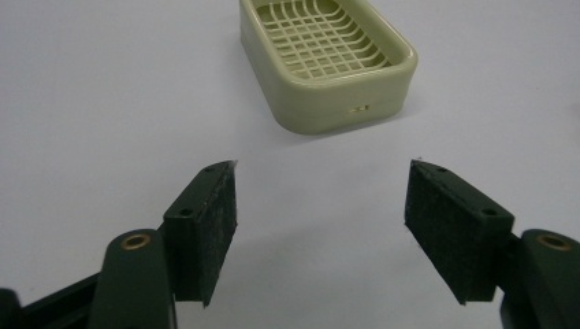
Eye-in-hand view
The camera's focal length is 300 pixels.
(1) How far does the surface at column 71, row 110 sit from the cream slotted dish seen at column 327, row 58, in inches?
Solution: ~6.3 in
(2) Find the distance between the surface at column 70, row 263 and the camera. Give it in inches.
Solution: Maybe 4.9 in.
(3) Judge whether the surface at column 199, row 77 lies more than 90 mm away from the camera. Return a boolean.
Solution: true
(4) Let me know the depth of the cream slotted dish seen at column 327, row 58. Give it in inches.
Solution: 7.5 in from the camera.
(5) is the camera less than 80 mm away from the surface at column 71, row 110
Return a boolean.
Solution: false
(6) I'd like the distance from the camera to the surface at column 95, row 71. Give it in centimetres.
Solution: 19.8 cm.
